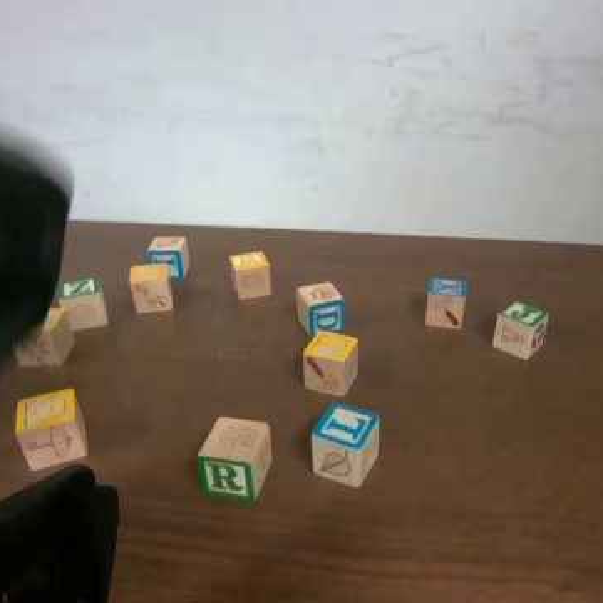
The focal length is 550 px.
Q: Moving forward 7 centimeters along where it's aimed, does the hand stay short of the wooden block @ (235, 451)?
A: yes
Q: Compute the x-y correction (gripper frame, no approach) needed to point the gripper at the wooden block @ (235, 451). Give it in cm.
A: left by 7.1 centimeters, down by 12.2 centimeters
